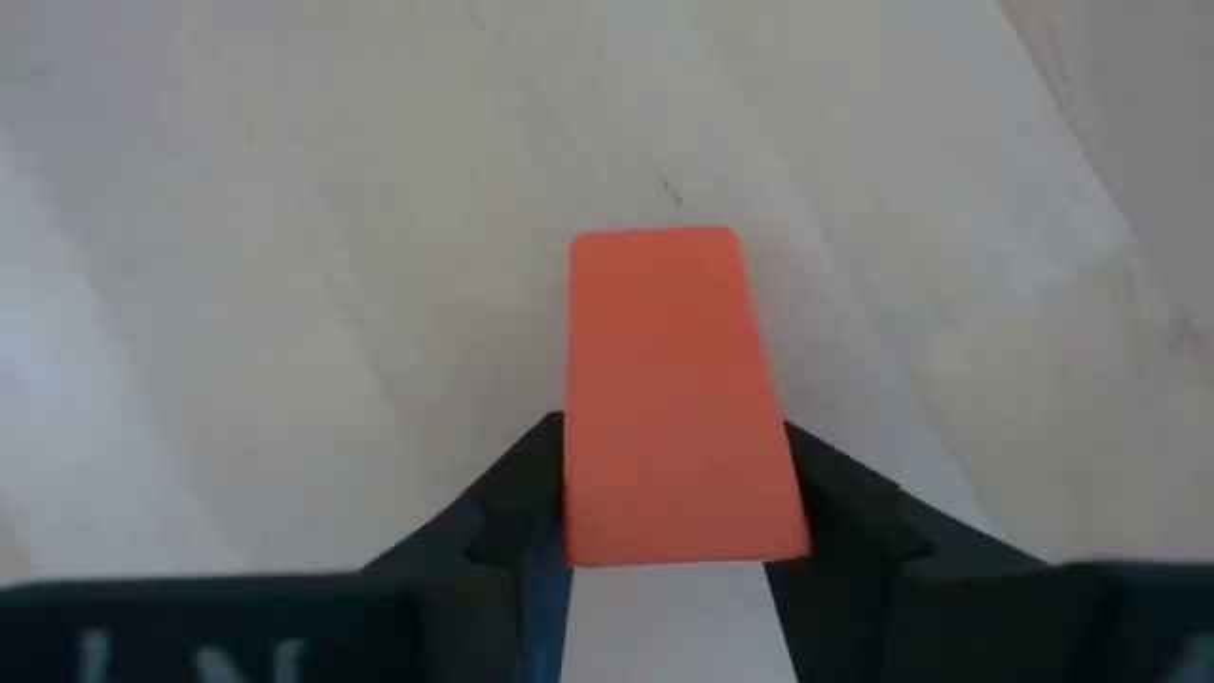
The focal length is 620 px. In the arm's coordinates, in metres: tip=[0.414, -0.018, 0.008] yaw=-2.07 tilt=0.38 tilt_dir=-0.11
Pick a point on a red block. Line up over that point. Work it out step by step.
Red block: at (668, 399)
Going straight down, the gripper lands at: (668, 444)
Offset right in the image ≈ 0.001 m
Offset up in the image ≈ 0.011 m
Image right, in the arm's axes = (cos(yaw), sin(yaw)) = (cos(-2.07), sin(-2.07)) = (-0.479, -0.878)
Image up, in the arm's axes = (-sin(yaw), cos(yaw)) = (0.878, -0.479)
Move = offset right × image right + offset up × image up = 0.001 × (-0.479, -0.878) + 0.011 × (0.878, -0.479) = (0.009, -0.006) m
New position = tip + move = (0.414, -0.018) + (0.009, -0.006) = (0.423, -0.024) m
Distance to move = √(0.009² + (-0.006)²) = 0.011 m
Lined up before the move (within 0.02 m)? 0.011 < 0.02, so yes
